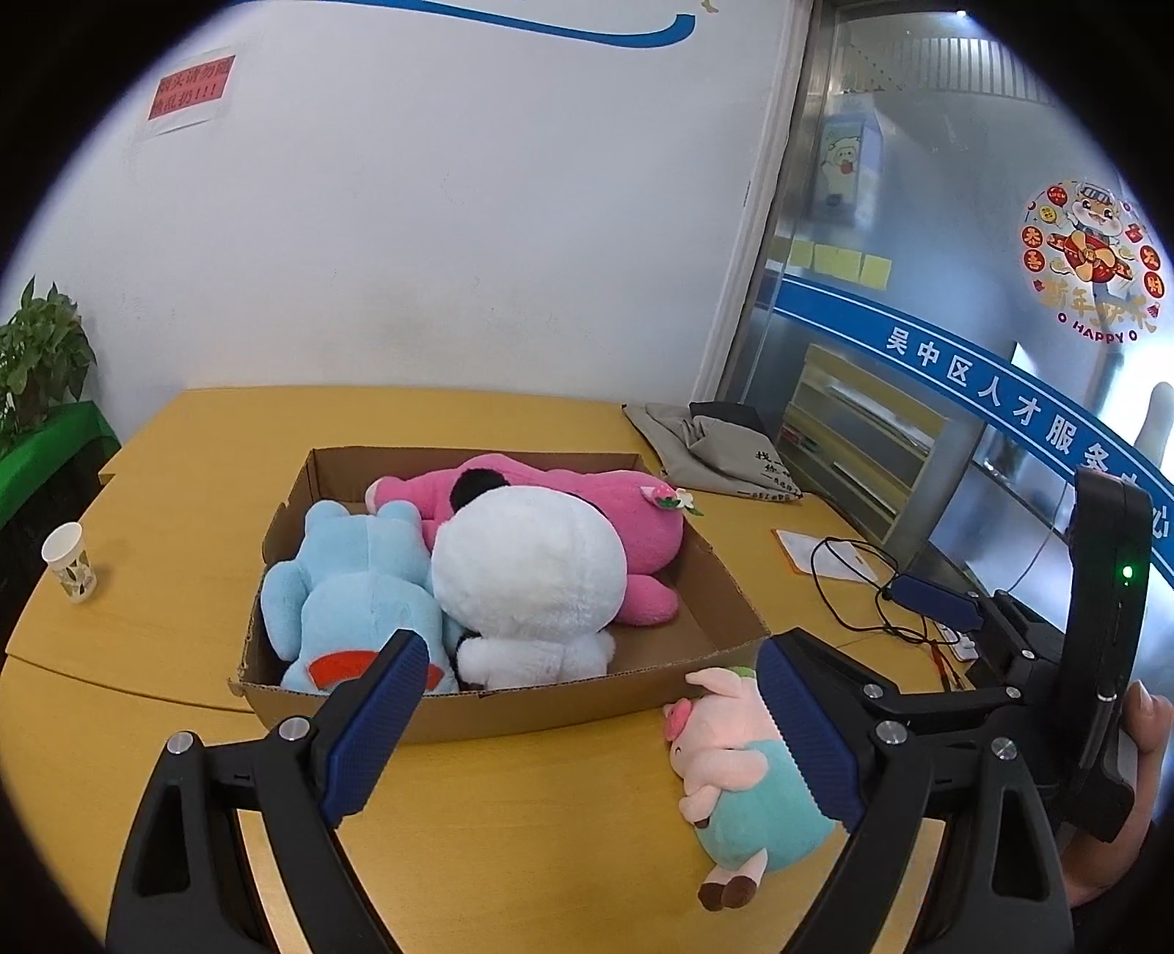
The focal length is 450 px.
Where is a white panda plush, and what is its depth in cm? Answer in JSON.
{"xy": [527, 564], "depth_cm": 30.7}
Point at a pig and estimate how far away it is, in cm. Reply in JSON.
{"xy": [748, 803], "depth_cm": 23.5}
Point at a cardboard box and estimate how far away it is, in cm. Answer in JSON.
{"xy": [715, 627], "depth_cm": 45.9}
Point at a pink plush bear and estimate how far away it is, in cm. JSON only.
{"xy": [650, 528], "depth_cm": 47.0}
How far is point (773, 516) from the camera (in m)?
0.767
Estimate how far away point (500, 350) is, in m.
0.939
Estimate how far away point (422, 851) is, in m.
0.233
